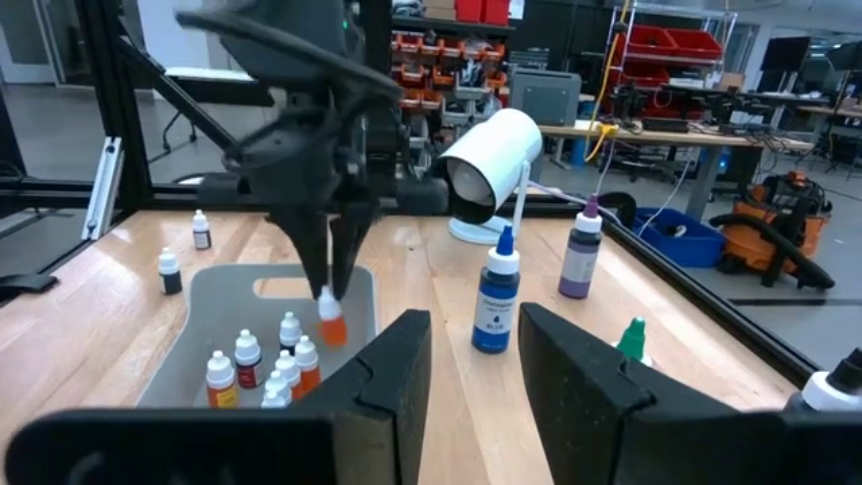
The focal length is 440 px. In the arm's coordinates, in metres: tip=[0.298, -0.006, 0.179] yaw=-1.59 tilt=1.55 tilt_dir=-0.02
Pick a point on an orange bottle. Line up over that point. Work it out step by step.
Orange bottle: pixel (332, 324)
Spot straight below the gripper: below the image
Offset right in the image ≈ -0.084 m
Offset up in the image ≈ 0.201 m
Image right, in the arm's axes = (cos(yaw), sin(yaw)) = (cos(-1.59), sin(-1.59)) = (-0.019, -1.000)
Image up, in the arm's axes = (-sin(yaw), cos(yaw)) = (1.000, -0.019)
Move = offset right × image right + offset up × image up = -0.084 × (-0.019, -1.000) + 0.201 × (1.000, -0.019) = (0.203, 0.080) m
Goal = tip + move = (0.298, -0.006) + (0.203, 0.080) = (0.501, 0.074) m
Distance to move = √(0.203² + 0.080²) = 0.218 m
Already lined up (within 0.02 m)? 0.218 ≥ 0.02, so no
